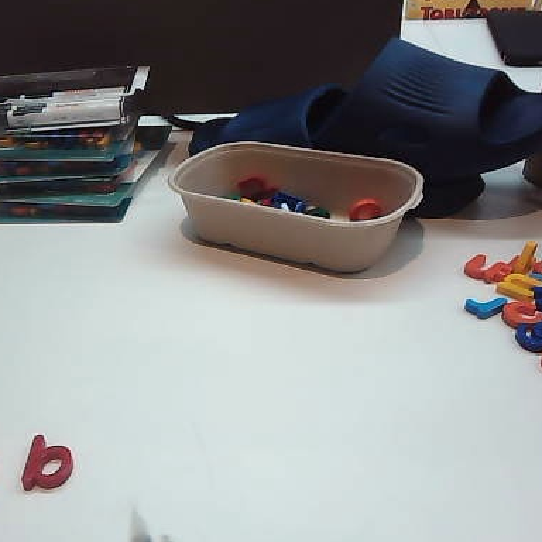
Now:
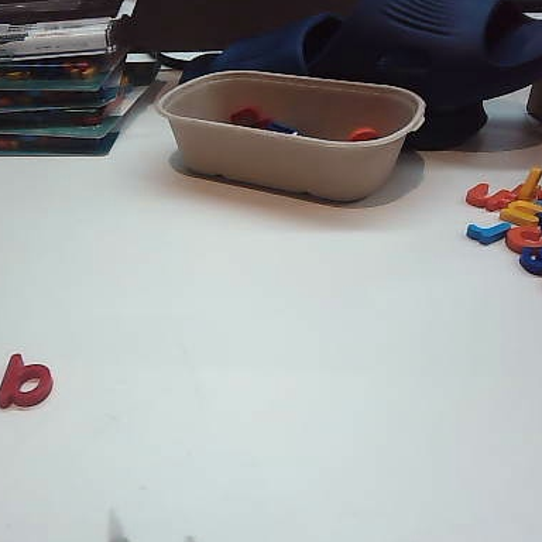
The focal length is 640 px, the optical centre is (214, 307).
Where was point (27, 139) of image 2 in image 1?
[45, 206]
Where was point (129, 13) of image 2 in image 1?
[141, 86]
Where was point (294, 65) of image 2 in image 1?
[299, 136]
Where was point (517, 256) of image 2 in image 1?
[513, 331]
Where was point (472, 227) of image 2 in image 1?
[469, 302]
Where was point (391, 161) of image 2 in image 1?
[392, 234]
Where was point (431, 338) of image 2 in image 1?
[431, 417]
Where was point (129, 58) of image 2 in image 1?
[141, 121]
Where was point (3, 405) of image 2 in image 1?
[27, 488]
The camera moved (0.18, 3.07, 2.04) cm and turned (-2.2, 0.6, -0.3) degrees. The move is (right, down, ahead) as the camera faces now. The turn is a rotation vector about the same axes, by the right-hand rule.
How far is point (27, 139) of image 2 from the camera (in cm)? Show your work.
Same point in image 1: (45, 206)
Lens distortion: small
Corrected for the turn = (45, 206) rotated by (2.2, -0.6, 0.3) degrees = (37, 179)
Parallax in y = 179 - 139 = 40 px
Pixels from centre = 179 - 307 = -128 px
Depth = (focal length * move down - pixels from centre * move ahead) / parallax = (640 * 3.07 - (-128) * 2.04) / 40 = (1964.8 - (-261.12)) / 40 = 2225.92 / 40 = 55.6 cm
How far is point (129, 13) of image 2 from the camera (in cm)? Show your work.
Same point in image 1: (141, 86)
Lens distortion: small
Corrected for the turn = (141, 86) rotated by (2.2, -0.6, 0.3) degrees = (134, 57)
Parallax in y = 57 - 13 = 44 px
Pixels from centre = 57 - 307 = -250 px
Depth = (focal length * move down - pixels from centre * move ahead) / parallax = (640 * 3.07 - (-250) * 2.04) / 44 = (1964.8 - (-510)) / 44 = 2474.8 / 44 = 56.2 cm
